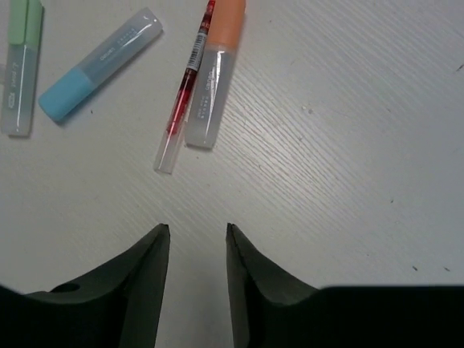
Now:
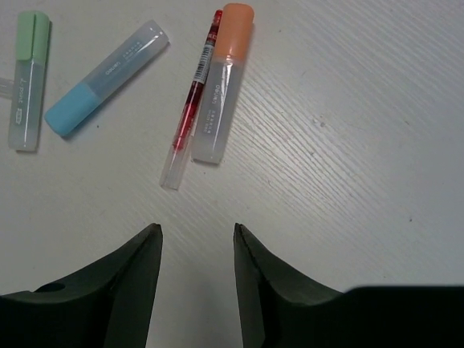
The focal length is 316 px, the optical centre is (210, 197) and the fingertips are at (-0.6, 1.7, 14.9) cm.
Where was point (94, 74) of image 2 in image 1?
[88, 60]
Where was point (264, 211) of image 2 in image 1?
[255, 194]
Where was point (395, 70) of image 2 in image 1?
[378, 60]
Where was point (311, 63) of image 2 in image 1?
[299, 53]
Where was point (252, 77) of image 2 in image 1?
[243, 65]
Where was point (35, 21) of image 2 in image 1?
[28, 5]
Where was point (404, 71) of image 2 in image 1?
[386, 62]
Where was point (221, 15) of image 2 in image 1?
[214, 5]
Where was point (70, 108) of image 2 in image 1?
[64, 93]
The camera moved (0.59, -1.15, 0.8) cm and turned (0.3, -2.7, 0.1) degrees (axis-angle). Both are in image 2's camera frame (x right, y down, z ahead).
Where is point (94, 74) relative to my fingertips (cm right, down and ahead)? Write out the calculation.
Match in image 1: (88, 60)
Lens distortion: small
With the camera's turn undone = (88, 60) rotated by (-0.3, 2.7, -0.1) degrees = (105, 64)
Disparity in x = 105 - 94 = 11 px
Pixels from centre = 105 - 210 = -105 px
Depth = (focal length * move right - pixels from centre * move ahead) / disparity = (316 * 0.59 - (-105) * 0.8) / 11 = (186.44 - (-84)) / 11 = 270.44 / 11 = 24.6 cm
Right of the camera = (x - centre x) * depth / focal length = (94 - 210) * 24.6 / 316 = -9.0 cm
Down from the camera = (y - centre y) * depth / focal length = (74 - 197) * 24.6 / 316 = -9.6 cm
Offset = (right, down, depth) - fingertips = (-9.0, -9.6, 24.6) - (-0.6, 1.7, 14.9) = (-8.4, -11.3, 9.7) cm
Would closing now pinch that exact spot? no
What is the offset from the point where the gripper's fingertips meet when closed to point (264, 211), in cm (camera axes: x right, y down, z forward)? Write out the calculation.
Match in image 1: (255, 194)
Lens distortion: small
With the camera's turn undone = (255, 194) rotated by (-0.3, 2.7, -0.1) degrees = (270, 196)
Disparity in y = 196 - 211 = -15 px
Pixels from centre = 196 - 197 = -1 px
Depth = (focal length * move down - pixels from centre * move ahead) / disparity = (316 * (-1.15) - (-1) * 0.8) / (-15) = (-363.4 - (-0.8)) / (-15) = -362.6 / (-15) = 24.2 cm
Right of the camera = (x - centre x) * depth / focal length = (264 - 210) * 24.2 / 316 = 4.1 cm
Down from the camera = (y - centre y) * depth / focal length = (211 - 197) * 24.2 / 316 = 1.1 cm
Offset = (right, down, depth) - fingertips = (4.1, 1.1, 24.2) - (-0.6, 1.7, 14.9) = (4.7, -0.6, 9.3) cm
Would closing now pinch that exact spot? no
